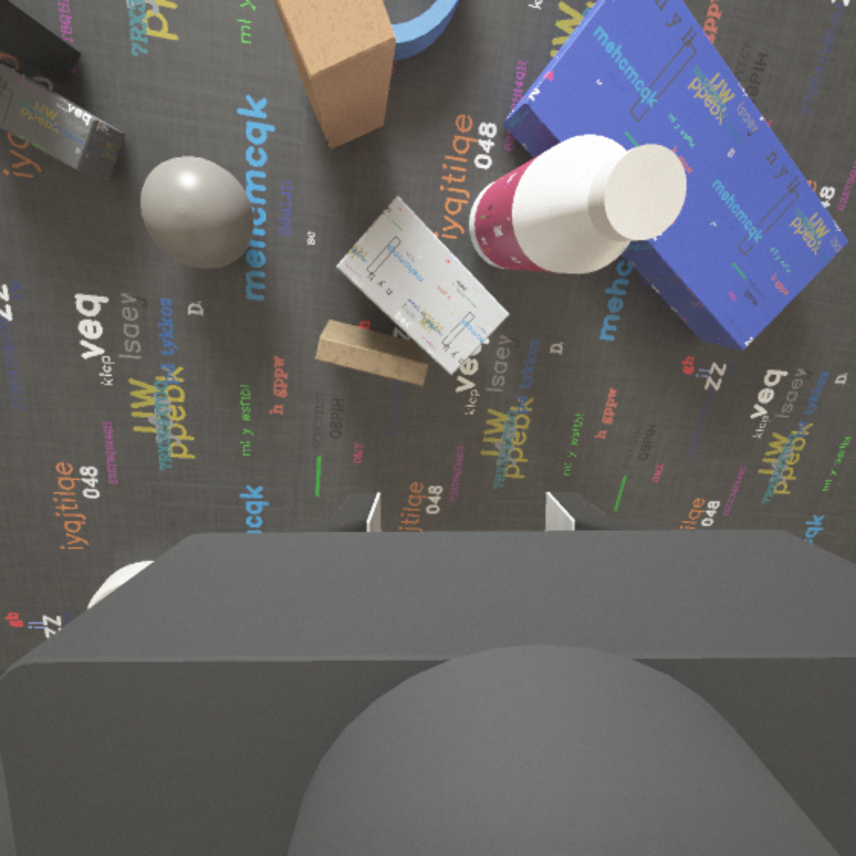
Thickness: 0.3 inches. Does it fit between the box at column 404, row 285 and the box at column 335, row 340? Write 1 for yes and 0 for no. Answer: 0
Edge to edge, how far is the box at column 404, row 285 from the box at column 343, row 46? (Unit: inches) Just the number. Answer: 1.8
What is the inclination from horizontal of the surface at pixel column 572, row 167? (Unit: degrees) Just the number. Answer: 65
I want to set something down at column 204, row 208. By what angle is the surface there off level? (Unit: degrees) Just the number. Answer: 22
